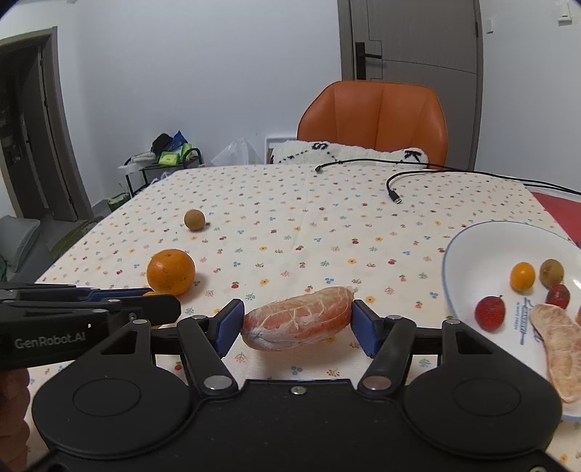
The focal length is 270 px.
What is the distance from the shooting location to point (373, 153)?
729 mm

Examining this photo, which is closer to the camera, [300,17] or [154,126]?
[300,17]

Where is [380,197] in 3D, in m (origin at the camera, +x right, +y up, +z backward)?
(0.110, 0.057, -0.353)

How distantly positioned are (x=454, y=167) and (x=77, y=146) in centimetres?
316.9

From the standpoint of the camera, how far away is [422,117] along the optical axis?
26.10 inches

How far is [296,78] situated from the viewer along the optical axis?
143.7 centimetres

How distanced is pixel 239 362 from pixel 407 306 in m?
0.129

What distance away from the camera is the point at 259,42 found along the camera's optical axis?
1.334 m

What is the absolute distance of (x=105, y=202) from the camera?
2235 millimetres

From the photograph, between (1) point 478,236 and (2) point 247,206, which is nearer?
(1) point 478,236

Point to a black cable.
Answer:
[394,196]

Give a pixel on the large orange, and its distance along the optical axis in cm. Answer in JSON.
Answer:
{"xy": [171, 271], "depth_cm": 20.0}

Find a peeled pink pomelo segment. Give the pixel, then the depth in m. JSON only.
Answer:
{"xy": [298, 318], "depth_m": 0.122}

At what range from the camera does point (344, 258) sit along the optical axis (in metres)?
0.248

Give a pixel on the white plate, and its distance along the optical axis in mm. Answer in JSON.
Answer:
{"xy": [468, 254], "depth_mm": 194}

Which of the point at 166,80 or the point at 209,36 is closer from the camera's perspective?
the point at 209,36

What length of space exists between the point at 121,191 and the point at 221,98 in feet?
4.490

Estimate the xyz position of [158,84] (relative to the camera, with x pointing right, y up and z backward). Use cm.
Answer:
(-102.7, 113.8, -156.2)

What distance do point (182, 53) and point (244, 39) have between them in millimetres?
472

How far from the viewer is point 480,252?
0.200 metres

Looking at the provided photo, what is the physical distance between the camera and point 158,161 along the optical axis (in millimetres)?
1698

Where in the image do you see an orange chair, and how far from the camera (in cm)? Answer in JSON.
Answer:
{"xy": [374, 120], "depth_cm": 77.8}

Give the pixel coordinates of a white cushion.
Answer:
(349, 153)
